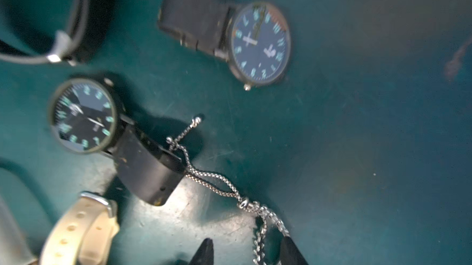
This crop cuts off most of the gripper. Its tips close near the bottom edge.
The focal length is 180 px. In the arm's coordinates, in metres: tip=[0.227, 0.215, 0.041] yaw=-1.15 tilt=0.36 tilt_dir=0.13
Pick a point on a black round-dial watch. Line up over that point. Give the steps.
Black round-dial watch: at (83, 115)
Spot straight below the gripper: (238, 219)
Offset right in the image ≈ -0.088 m
Offset up in the image ≈ 0.067 m
Image right, in the arm's axes = (cos(yaw), sin(yaw)) = (cos(-1.15), sin(-1.15)) = (0.408, -0.913)
Image up, in the arm's axes = (-sin(yaw), cos(yaw)) = (0.913, 0.408)
Move = offset right × image right + offset up × image up = -0.088 × (0.408, -0.913) + 0.067 × (0.913, 0.408) = (0.025, 0.108) m
Target = tip + move = (0.227, 0.215) + (0.025, 0.108) = (0.252, 0.323) m
Distance to move = √(0.025² + 0.108²) = 0.111 m
Lined up to begin with (within 0.02 m)? 0.111 ≥ 0.02, so no
